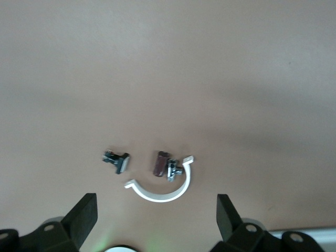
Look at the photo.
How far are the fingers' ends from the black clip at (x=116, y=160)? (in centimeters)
Distance is 38.6 cm.

